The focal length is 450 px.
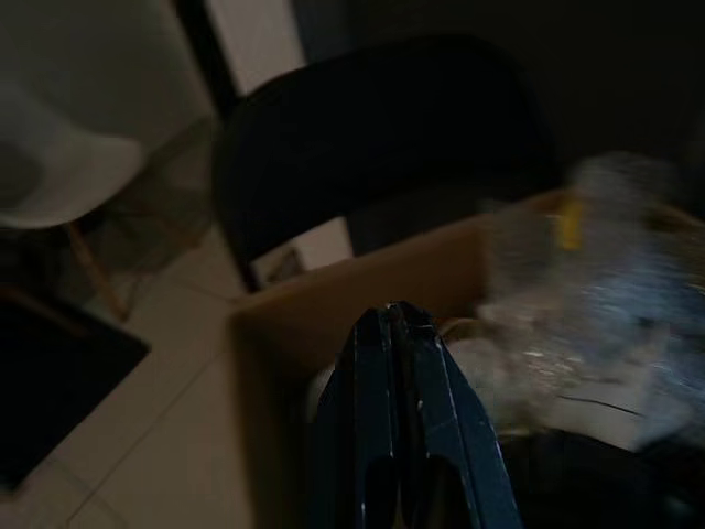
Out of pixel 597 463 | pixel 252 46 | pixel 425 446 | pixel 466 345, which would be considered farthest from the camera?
pixel 252 46

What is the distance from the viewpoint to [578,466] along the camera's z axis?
303mm

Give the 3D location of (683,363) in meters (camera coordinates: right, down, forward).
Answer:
(0.249, 0.077, 0.340)

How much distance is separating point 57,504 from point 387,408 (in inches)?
45.91

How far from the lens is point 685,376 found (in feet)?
1.091

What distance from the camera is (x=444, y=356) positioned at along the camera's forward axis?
84 mm

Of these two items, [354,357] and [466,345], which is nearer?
[354,357]

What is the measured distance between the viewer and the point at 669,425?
30.8 cm

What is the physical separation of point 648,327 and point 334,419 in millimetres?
378

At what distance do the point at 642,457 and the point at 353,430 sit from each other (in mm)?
311

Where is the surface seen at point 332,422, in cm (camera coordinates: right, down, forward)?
(-0.4, 2.6, 7.3)

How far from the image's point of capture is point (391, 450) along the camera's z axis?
0.068 m

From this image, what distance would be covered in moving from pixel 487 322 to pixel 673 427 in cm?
18.0

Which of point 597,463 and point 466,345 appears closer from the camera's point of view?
point 597,463

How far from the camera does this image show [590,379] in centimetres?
35.2

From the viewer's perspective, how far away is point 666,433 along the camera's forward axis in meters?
0.305

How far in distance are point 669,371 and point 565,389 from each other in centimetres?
7.3

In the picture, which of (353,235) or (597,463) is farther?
(353,235)

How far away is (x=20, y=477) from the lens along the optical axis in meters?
1.002

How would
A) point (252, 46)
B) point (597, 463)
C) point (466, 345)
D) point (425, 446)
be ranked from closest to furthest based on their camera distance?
point (425, 446)
point (597, 463)
point (466, 345)
point (252, 46)

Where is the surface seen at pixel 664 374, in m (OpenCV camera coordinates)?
(0.230, 0.084, 0.332)

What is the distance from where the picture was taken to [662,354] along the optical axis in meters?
0.345
